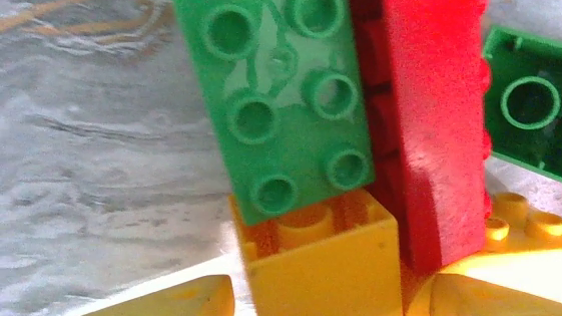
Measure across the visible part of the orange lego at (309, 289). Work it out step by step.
True span ≈ 3.1 cm
Opposite edges: (252, 293), (399, 284)
Apparent span = √((399 − 252)² + (293 − 284)²) = 147 px
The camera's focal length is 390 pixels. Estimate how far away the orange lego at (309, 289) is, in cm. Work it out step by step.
Distance from the camera = focal length × true span ÷ apparent span = 390 × 3.1 ÷ 147 = 8.2 cm
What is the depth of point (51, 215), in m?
0.088
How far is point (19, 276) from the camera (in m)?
0.089
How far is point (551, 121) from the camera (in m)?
0.099
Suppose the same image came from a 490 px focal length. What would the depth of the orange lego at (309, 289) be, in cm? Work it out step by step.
Distance from the camera = focal length × true span ÷ apparent span = 490 × 3.1 ÷ 147 = 10.3 cm
